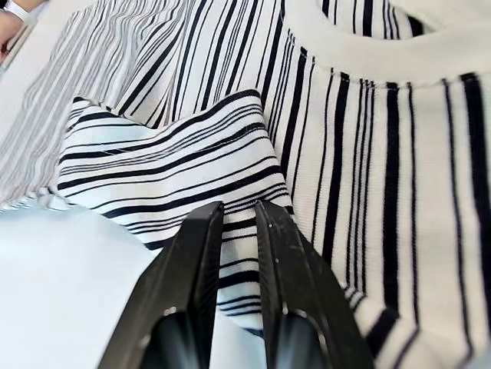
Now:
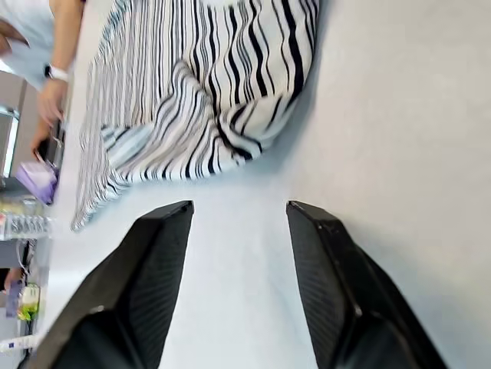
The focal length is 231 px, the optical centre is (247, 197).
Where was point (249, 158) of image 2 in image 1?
moved
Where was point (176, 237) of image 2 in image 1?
on the gripper
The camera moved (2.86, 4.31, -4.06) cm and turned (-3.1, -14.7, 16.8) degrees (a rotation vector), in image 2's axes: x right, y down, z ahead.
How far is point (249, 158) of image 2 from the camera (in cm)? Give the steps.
Match in image 1: it moved, so can't triangulate
Depth by eye ≈ 11.7 cm
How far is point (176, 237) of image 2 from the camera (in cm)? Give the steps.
Match in image 1: it moves with the camera, so can't triangulate
Depth by eye ≈ 8.1 cm
